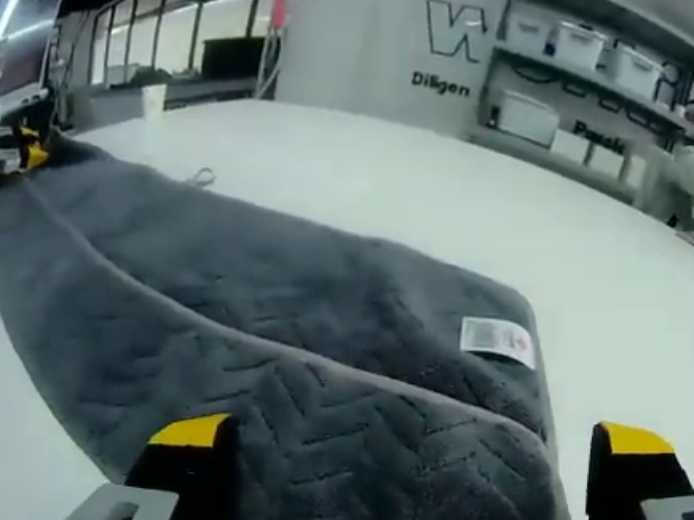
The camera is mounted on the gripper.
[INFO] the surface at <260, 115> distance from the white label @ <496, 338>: 31.7 inches
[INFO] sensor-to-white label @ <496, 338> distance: 7.2 inches
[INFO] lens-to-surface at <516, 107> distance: 69.7 inches
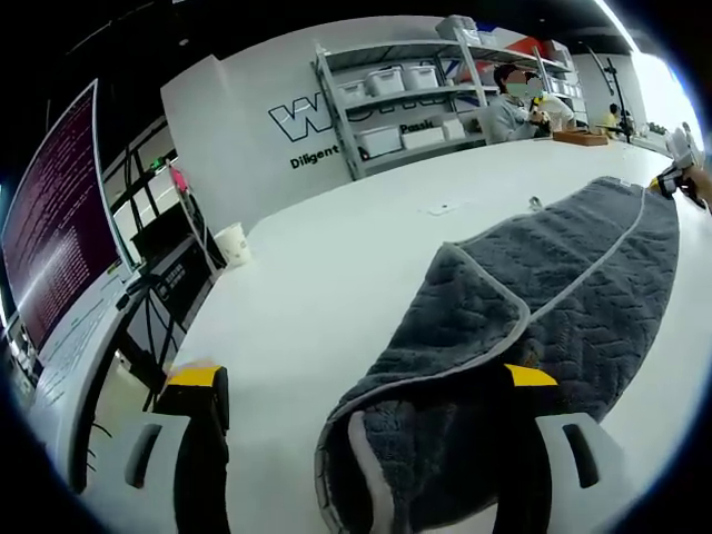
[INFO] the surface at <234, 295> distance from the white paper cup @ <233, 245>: 5.8 inches
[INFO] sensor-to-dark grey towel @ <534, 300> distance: 6.0 inches
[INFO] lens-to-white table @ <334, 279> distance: 11.8 inches
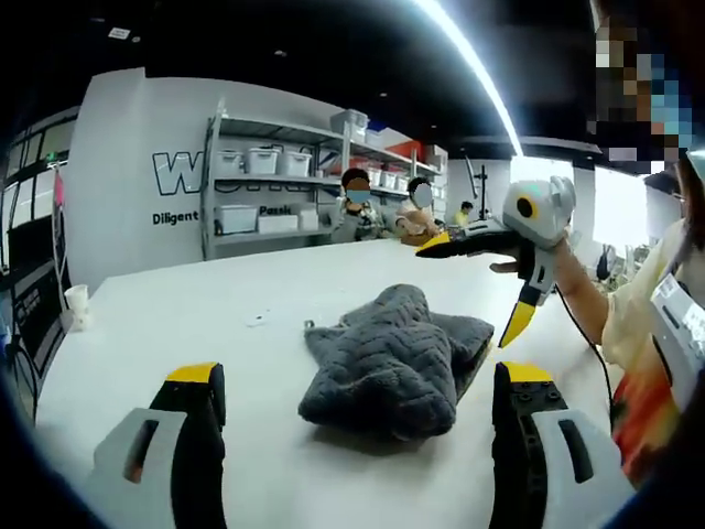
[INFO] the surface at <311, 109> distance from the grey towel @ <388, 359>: 136.1 inches
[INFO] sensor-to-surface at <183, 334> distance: 12.2 inches
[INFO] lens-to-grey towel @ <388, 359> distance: 7.3 inches
